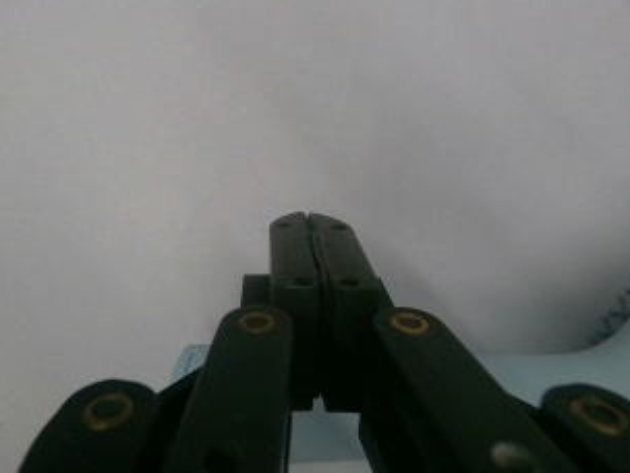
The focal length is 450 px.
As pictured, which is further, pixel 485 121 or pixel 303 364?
pixel 485 121

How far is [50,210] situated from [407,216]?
11.5cm

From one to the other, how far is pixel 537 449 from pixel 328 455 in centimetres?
6.3

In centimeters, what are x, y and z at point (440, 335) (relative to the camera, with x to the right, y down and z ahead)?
(1.9, 1.5, 7.2)

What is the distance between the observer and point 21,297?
0.136 metres

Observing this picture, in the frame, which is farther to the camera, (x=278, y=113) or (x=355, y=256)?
(x=278, y=113)

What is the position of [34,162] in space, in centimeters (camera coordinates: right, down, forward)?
(-9.6, -2.5, 14.5)

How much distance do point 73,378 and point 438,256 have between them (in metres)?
0.117

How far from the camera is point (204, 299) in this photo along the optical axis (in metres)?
0.136

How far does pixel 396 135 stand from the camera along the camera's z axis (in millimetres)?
145

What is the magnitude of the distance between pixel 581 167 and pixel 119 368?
15.2 centimetres

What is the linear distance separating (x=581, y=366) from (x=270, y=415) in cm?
7.7

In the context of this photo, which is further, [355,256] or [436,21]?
[436,21]

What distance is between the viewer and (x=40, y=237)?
0.459ft

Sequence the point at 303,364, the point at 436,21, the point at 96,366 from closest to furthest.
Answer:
1. the point at 303,364
2. the point at 96,366
3. the point at 436,21

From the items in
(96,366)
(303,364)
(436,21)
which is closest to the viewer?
(303,364)

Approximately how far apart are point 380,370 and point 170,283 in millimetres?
86

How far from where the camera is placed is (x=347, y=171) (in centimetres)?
14.3

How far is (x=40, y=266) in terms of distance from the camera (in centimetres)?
13.8

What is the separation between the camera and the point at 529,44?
150 millimetres

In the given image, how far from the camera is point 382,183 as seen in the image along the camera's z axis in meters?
0.142

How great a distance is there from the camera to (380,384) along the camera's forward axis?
0.072 metres

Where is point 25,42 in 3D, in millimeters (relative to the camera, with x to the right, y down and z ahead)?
(-105, -70, 153)
